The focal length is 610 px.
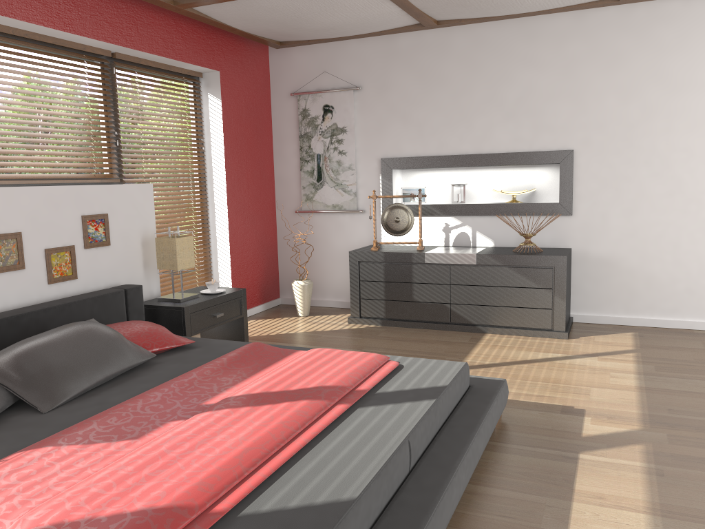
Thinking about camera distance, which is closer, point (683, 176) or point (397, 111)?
point (683, 176)

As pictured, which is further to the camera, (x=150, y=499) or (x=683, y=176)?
(x=683, y=176)

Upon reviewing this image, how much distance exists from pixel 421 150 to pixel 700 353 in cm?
261

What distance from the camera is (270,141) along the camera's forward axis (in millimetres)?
5775

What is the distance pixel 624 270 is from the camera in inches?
187

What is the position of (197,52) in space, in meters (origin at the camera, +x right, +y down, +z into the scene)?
(-1.20, -1.65, 4.74)

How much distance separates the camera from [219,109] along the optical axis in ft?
16.6

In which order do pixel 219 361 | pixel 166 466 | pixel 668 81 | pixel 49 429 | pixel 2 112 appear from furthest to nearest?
pixel 668 81 > pixel 2 112 > pixel 219 361 > pixel 49 429 > pixel 166 466

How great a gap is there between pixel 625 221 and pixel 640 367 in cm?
139

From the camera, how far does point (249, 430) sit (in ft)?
6.71

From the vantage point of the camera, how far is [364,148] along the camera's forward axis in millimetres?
5448

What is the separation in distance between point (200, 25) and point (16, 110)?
5.76ft

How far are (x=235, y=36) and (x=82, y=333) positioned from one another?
3303 mm

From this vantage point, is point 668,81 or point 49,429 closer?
point 49,429

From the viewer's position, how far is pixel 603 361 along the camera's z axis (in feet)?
12.7

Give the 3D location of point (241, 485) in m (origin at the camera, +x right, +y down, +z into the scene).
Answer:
(-0.31, 0.63, 1.73)

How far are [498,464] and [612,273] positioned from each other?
277cm

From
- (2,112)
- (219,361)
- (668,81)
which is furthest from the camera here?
(668,81)

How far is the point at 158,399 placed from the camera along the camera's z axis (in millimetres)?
2413

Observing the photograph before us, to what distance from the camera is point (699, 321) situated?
15.0ft

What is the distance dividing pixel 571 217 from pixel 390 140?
165 centimetres

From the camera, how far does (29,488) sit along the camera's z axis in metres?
1.74

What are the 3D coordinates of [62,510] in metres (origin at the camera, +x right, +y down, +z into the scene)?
(-0.75, 0.63, 1.57)
